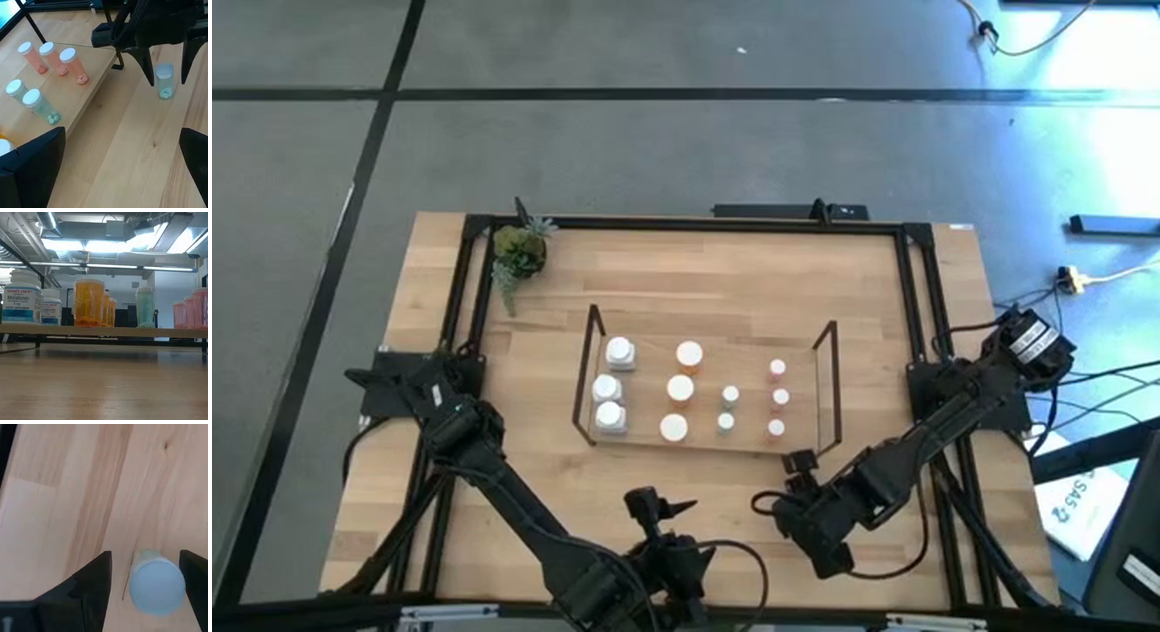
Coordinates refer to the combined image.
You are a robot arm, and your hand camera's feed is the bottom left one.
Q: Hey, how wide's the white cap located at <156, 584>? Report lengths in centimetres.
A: 2.7
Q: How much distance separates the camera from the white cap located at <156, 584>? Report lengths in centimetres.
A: 8.7
